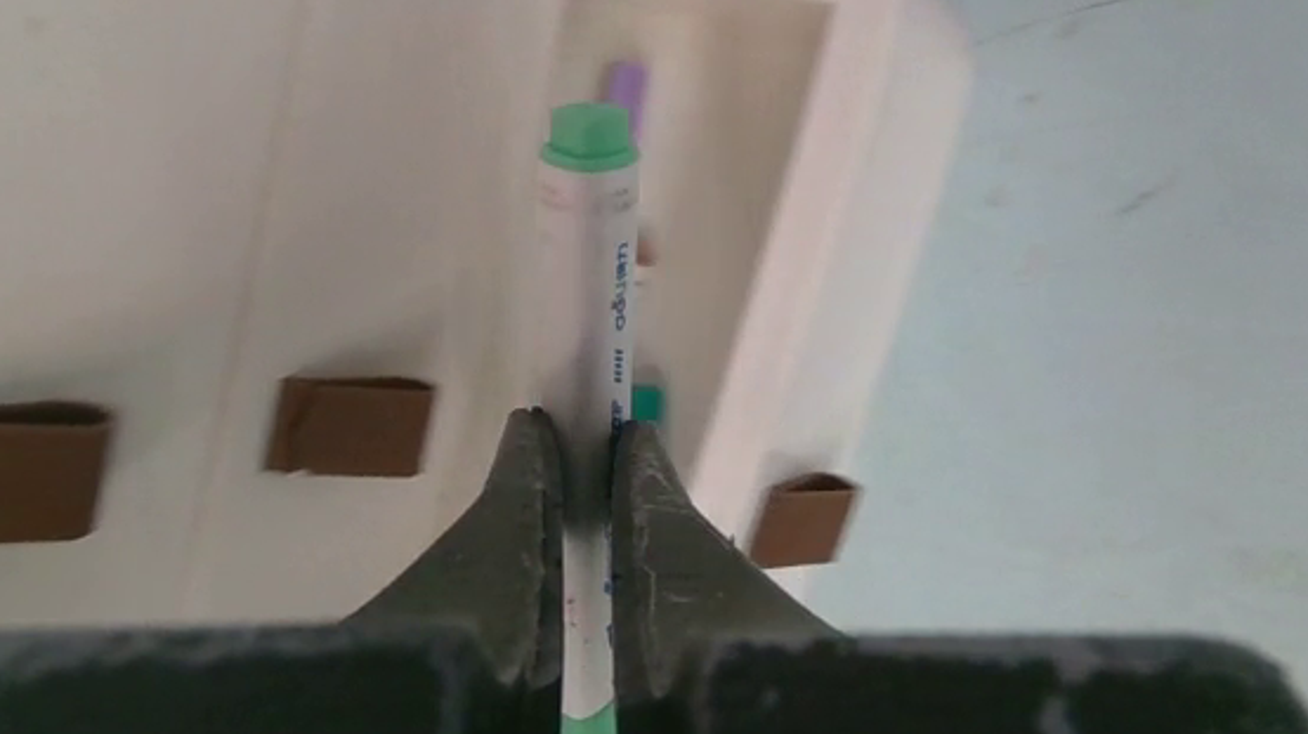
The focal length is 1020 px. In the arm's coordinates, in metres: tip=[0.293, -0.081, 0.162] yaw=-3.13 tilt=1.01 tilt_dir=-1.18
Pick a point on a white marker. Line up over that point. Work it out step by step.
White marker: at (584, 362)
Going straight down, the gripper lands at: (817, 403)
Offset right in the picture ≈ 0.009 m, after correcting for the viewing angle (in raw pixels, the point is left of the landing spot)
Offset up in the picture ≈ 0.012 m
Picture right, in the arm's axes = (cos(yaw), sin(yaw)) = (cos(-3.13), sin(-3.13)) = (-1.000, -0.012)
Picture up, in the arm's axes = (-sin(yaw), cos(yaw)) = (0.012, -1.000)
Move = offset right × picture right + offset up × picture up = 0.009 × (-1.000, -0.012) + 0.012 × (0.012, -1.000) = (-0.009, -0.012) m
New position = tip + move = (0.293, -0.081) + (-0.009, -0.012) = (0.284, -0.093) m
Length of the move = √((-0.009)² + (-0.012)²) = 0.015 m
Lined up to begin with (within 0.02 m)? 0.015 < 0.02, so yes
